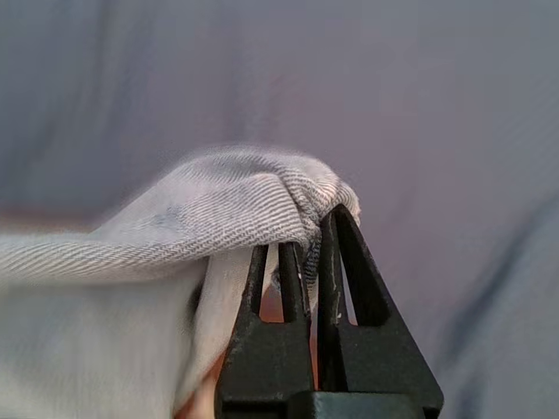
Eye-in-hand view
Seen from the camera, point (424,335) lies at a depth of 25.2 cm.
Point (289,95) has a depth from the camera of 26.9 cm.
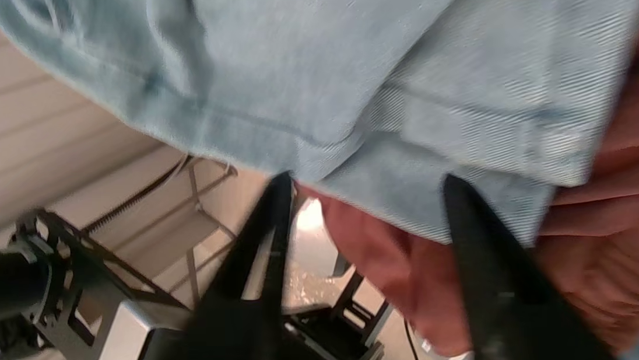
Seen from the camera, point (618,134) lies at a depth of 12.3 cm.
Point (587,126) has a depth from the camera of 12.2 cm.
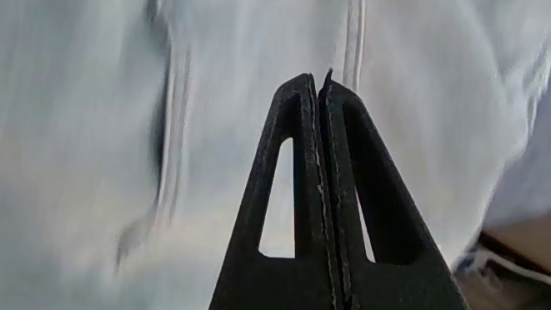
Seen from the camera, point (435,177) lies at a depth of 35.7 cm.
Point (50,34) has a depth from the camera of 17.4 cm.
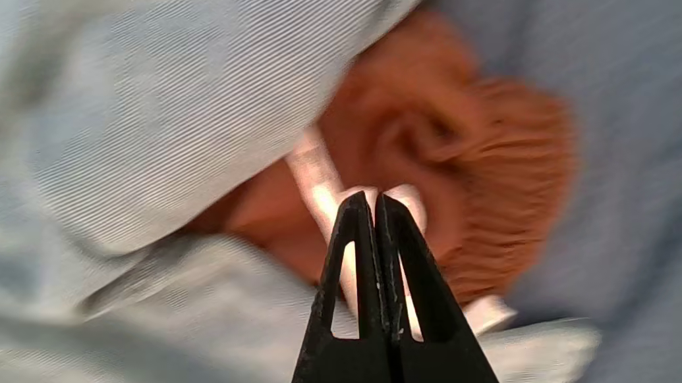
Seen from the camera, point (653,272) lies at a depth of 18.6 cm.
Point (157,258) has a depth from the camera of 19.9 cm.
